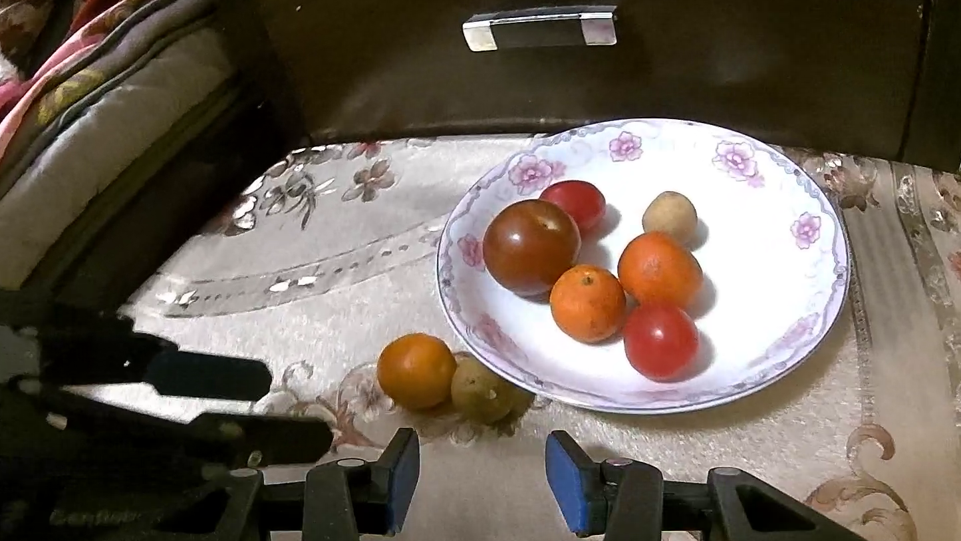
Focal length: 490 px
> If you slide a card upward over the picture from the bottom, which of the large dark tomato @ (531, 245) or the small tan fruit @ (481, 390) disappears later?
the large dark tomato
> Measuring sideways from the white floral plate @ (807, 278), which edge of the frame, left or right, could a ruler reach in the shortest distance?
right
> If you had to point to where the white floral plate @ (807, 278) isn't, would you point left or right of centre?
left
